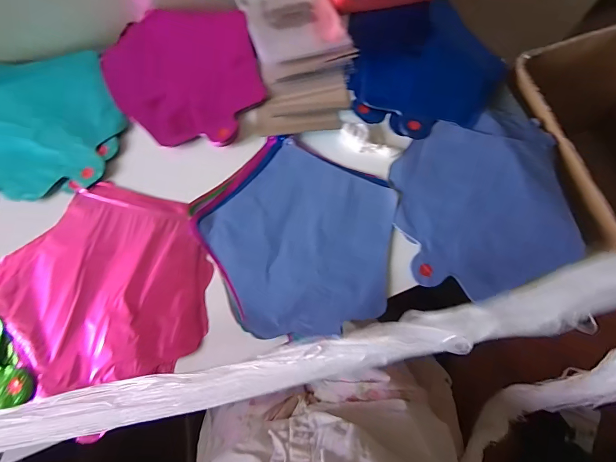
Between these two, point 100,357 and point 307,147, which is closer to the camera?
point 100,357

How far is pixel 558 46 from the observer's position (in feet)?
1.811

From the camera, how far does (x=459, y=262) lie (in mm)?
427

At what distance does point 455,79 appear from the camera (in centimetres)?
51.7

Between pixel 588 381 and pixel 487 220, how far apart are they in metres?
0.252

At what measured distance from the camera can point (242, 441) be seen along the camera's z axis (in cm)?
48.3

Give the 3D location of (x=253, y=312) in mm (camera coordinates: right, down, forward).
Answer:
(-64, 96, 406)

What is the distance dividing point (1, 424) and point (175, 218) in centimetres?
24.7

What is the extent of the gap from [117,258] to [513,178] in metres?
0.522

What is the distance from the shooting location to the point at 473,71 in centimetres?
52.9

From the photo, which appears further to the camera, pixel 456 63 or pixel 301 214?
pixel 456 63

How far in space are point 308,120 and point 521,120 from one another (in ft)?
1.033

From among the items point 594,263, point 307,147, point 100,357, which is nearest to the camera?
point 594,263

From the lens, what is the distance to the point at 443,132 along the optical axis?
0.475 m

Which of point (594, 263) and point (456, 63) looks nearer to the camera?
point (594, 263)

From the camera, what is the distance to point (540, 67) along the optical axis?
0.562 meters

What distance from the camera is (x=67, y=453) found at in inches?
28.35

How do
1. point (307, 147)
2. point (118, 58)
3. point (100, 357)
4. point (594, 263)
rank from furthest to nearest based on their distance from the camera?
point (118, 58), point (307, 147), point (100, 357), point (594, 263)

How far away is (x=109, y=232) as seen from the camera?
0.435 m

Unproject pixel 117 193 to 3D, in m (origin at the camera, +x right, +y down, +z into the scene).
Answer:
(-0.248, -0.048, 0.450)

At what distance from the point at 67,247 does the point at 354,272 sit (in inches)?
13.93

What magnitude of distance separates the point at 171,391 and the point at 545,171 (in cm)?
51.8

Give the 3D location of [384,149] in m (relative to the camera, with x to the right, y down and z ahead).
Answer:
(0.101, -0.109, 0.460)
